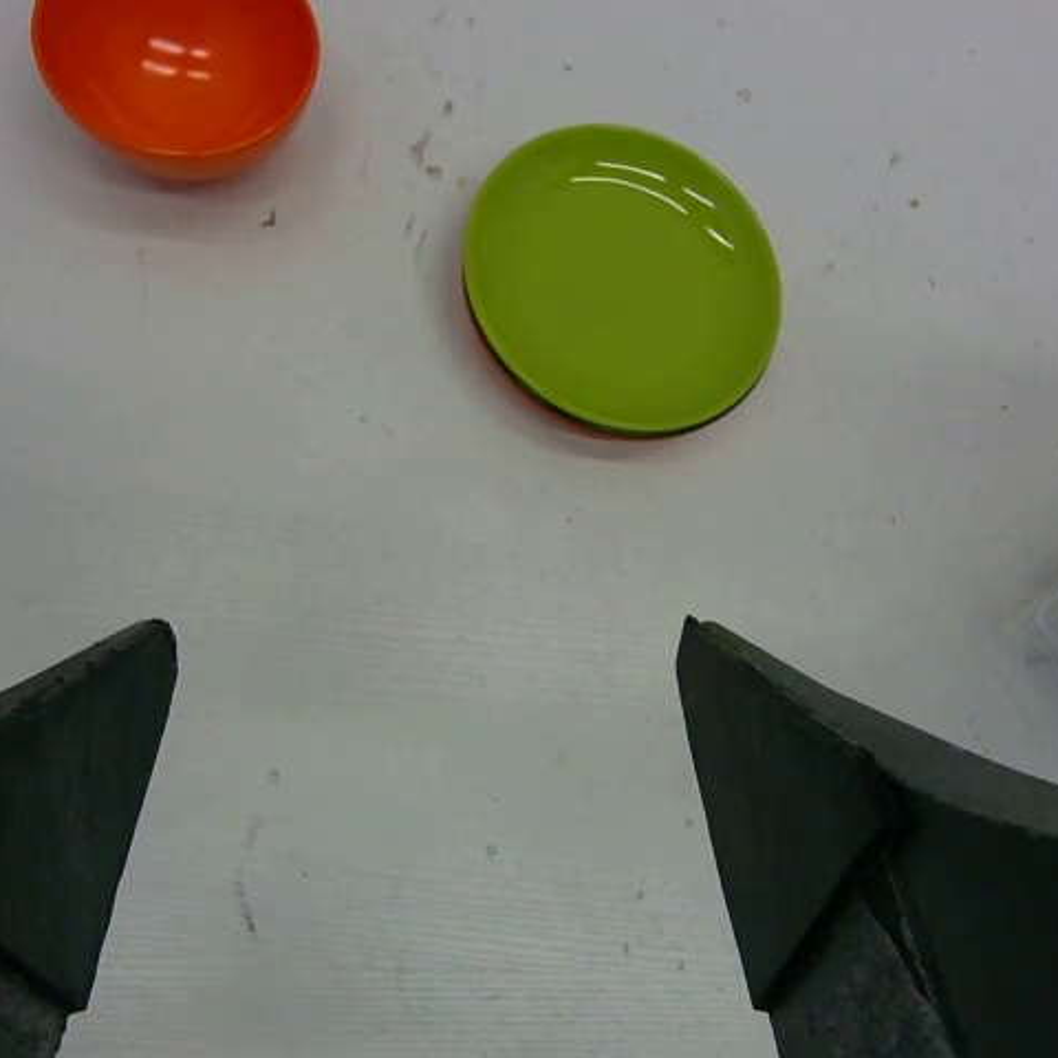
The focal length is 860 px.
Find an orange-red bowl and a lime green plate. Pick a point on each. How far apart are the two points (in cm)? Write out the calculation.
Orange-red bowl: at (190, 87), depth: about 38.2 cm
Lime green plate: at (620, 274), depth: about 40.4 cm
Difference in the image plane: about 21.1 cm
Depth difference = 40.4 - 38.2 = 2.2 cm
Straight-line distance = sqrt(difference in the image plane^2 + depth difference^2) = sqrt(21.1^2 + 2.2^2) = 21.2 cm
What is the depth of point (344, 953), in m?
0.329
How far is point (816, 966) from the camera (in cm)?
9.2
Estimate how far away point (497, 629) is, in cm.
36.8
